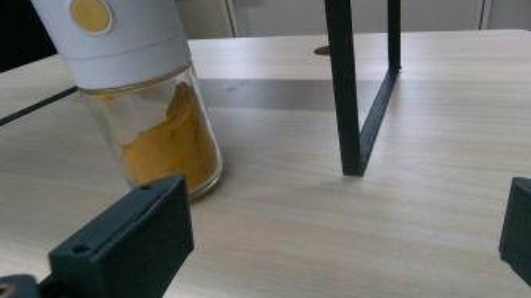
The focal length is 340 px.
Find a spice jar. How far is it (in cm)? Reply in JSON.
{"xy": [107, 14], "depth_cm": 17.4}
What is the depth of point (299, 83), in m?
0.431
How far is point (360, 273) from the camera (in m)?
0.177
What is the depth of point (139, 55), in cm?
19.0
